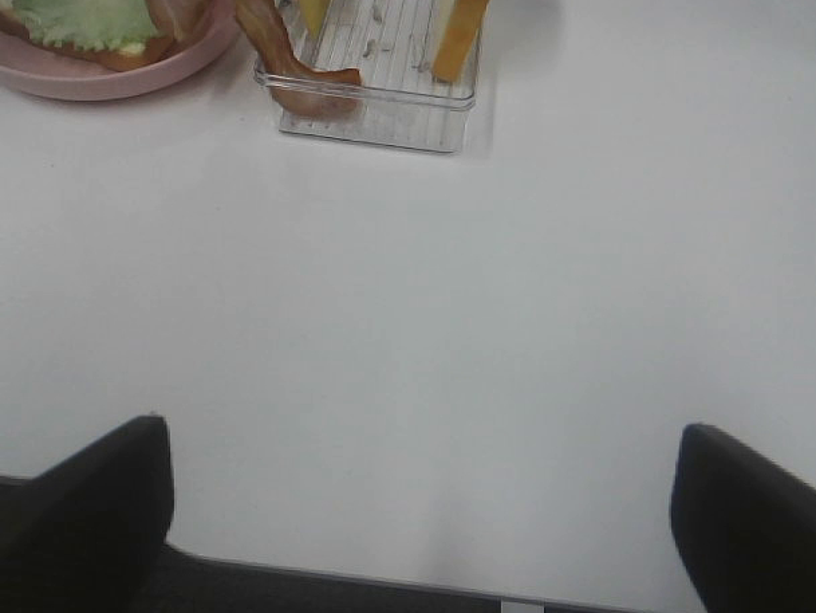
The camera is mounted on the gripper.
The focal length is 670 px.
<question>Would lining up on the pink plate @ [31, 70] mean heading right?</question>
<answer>No</answer>
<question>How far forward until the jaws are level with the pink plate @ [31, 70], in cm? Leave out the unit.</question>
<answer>36.2</answer>
